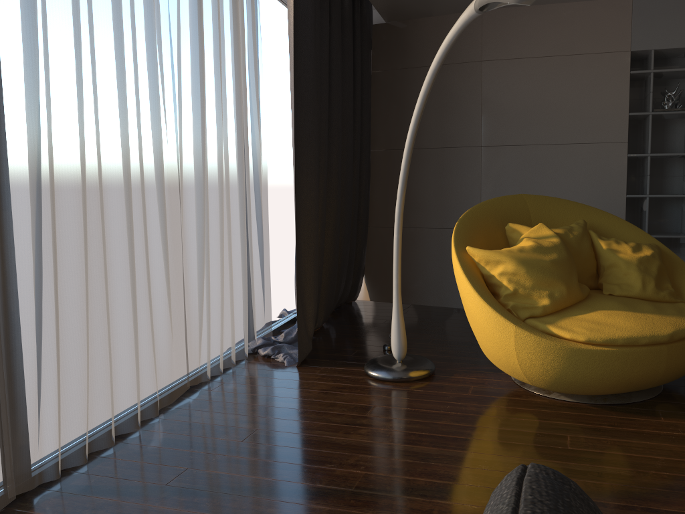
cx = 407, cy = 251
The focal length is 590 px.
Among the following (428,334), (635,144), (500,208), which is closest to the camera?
(500,208)

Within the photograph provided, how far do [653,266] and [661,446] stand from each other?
1181 millimetres

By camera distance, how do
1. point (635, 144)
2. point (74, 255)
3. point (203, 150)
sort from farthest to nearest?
point (635, 144) > point (203, 150) > point (74, 255)

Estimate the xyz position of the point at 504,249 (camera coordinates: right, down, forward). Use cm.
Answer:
(50, -1, 307)

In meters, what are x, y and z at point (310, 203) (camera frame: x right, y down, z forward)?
(-0.60, -0.29, 3.65)

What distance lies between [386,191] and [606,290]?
2.61 meters

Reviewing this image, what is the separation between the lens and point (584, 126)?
4710 millimetres

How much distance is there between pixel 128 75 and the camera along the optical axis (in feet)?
8.20

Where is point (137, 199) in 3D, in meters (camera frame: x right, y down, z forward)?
(-1.17, -0.23, 2.56)

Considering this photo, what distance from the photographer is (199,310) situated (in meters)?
3.04

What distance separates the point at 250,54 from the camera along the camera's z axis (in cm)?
363

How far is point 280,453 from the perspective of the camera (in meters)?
2.33

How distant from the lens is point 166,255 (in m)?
2.71

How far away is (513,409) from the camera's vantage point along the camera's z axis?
2.77 meters

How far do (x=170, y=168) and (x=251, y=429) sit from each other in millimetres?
1277

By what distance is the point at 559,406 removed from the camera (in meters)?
2.81

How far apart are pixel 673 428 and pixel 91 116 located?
2.70m

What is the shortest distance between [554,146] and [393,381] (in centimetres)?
257

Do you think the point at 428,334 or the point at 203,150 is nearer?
the point at 203,150

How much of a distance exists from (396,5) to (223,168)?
223 cm

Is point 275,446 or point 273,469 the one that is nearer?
point 273,469

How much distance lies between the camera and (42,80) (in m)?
2.02

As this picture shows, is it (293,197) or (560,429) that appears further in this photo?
(293,197)
